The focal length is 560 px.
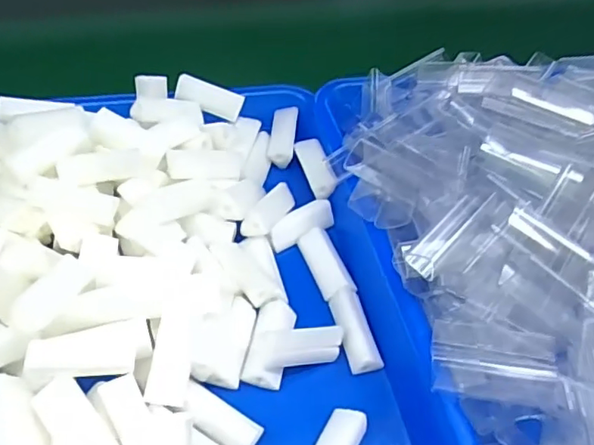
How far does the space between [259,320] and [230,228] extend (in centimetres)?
6.4

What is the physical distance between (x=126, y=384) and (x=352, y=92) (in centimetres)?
25.8

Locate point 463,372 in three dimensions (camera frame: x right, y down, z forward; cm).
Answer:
(8.4, 7.5, 28.2)

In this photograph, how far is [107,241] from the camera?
304 millimetres

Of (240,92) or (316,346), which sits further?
(240,92)

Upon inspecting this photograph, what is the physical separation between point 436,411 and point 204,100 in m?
0.250

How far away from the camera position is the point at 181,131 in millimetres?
358

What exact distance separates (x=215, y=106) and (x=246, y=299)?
15.3cm

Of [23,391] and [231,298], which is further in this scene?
[231,298]

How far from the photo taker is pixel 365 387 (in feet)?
0.985

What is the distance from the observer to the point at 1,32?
4.343 feet

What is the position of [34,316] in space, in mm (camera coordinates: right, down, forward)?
(-119, 43, 255)

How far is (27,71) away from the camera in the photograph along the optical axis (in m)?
1.408

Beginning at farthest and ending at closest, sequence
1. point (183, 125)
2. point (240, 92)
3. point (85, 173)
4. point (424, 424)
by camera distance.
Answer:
point (240, 92) → point (183, 125) → point (85, 173) → point (424, 424)

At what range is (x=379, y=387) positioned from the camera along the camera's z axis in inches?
11.82

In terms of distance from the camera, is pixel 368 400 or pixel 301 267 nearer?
pixel 368 400

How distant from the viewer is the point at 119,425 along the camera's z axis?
0.250 meters

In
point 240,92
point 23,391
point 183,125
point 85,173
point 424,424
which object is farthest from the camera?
point 240,92

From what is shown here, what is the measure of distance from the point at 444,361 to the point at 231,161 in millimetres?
180

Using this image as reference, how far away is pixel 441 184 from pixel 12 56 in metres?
1.357

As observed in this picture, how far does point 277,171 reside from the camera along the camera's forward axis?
0.395 m

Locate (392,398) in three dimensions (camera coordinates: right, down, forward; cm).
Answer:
(5.0, 9.3, 29.6)

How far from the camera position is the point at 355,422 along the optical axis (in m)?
0.273
